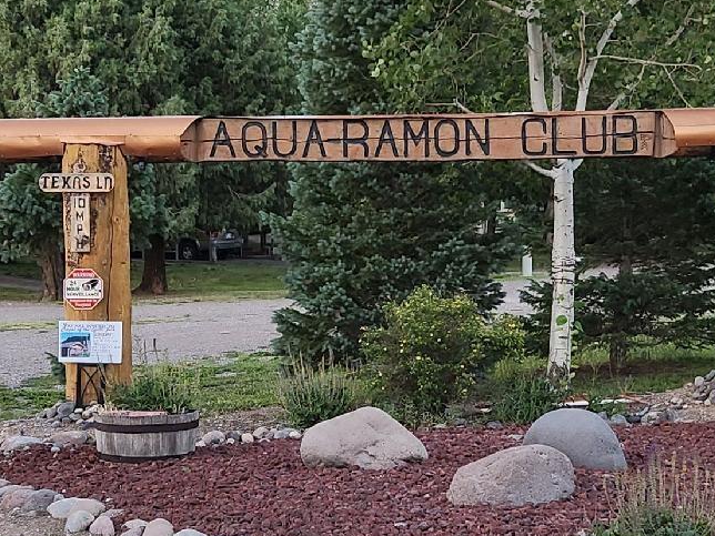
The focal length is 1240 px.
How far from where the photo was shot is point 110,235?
1135 centimetres

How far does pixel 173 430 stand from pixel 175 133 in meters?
3.03

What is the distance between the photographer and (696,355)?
51.2 feet

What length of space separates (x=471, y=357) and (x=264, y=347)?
753cm

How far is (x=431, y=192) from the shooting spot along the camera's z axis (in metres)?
13.4

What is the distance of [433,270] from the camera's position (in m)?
13.1

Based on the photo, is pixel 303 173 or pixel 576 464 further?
pixel 303 173

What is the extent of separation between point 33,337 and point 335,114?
9.20 metres

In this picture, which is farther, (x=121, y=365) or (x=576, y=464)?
(x=121, y=365)

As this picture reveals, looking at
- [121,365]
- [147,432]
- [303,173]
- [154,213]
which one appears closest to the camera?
[147,432]

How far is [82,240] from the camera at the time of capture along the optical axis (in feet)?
36.9

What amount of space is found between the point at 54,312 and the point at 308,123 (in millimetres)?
17419

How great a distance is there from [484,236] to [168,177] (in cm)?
1794

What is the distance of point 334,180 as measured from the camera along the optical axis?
1324cm

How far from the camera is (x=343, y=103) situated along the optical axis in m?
13.7

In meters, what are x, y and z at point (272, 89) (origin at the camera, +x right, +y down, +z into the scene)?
(-2.16, -4.61, 32.50)

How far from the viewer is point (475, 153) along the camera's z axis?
11.0 meters

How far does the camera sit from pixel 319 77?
13859 millimetres

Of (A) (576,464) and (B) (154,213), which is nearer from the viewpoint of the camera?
(A) (576,464)

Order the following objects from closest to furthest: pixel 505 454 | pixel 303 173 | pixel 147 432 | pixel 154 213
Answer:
pixel 505 454
pixel 147 432
pixel 303 173
pixel 154 213

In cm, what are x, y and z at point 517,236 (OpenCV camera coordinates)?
(173, -34, 1329)

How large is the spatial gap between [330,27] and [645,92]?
3.52 m

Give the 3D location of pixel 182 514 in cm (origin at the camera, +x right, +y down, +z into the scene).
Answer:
(-109, 155, 784)
